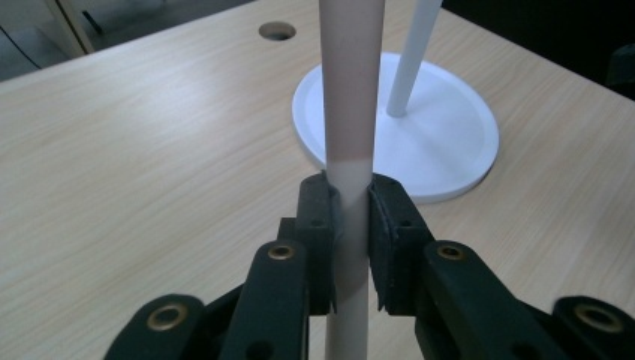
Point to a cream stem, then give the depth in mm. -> (349, 90), 82 millimeters
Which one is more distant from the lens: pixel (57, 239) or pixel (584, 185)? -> Pixel (584, 185).
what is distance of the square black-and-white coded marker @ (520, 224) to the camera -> Square black-and-white coded marker not found.
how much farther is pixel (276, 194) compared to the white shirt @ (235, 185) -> No white shirt visible.
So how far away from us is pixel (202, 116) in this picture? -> About 327 millimeters.
